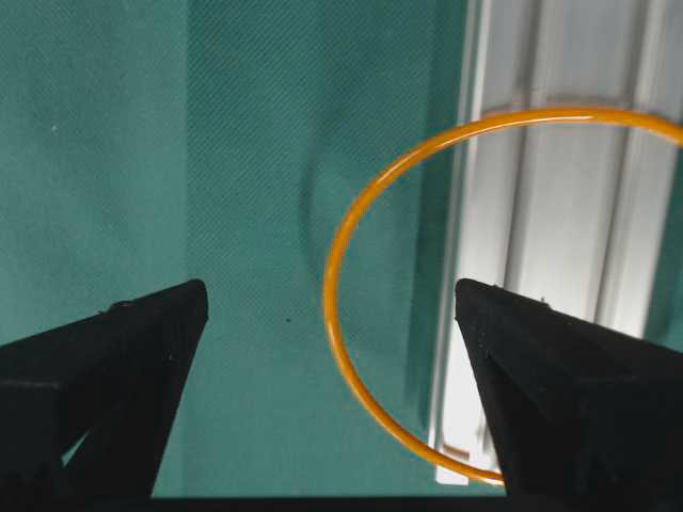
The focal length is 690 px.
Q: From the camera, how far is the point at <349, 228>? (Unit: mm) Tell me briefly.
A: I'd say 231 mm.
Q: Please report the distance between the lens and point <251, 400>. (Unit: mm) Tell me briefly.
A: Roughly 273 mm from the viewpoint.
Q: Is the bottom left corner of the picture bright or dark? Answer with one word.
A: Dark
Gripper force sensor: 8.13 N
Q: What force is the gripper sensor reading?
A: 8.13 N
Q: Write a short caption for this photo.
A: A curved orange loop lies across a green cloth and a pale ridged panel, with two black gripper fingers in view.
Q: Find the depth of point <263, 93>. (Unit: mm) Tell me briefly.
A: That's 234 mm.
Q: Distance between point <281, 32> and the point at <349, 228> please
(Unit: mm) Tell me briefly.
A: Approximately 68 mm.
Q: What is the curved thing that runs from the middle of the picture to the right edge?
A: It is a thin, shiny orange tube or cable bent into a loop.
